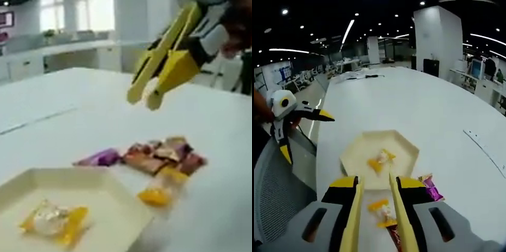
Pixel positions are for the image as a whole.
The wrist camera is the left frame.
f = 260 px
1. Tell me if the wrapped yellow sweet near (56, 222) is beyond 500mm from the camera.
No
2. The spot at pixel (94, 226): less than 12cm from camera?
No
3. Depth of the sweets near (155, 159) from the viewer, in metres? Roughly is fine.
0.40m
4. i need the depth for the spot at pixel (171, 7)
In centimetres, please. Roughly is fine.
439cm
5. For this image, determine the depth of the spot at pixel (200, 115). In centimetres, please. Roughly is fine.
64cm
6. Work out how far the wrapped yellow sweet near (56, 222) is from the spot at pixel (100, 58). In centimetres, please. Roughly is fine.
320cm
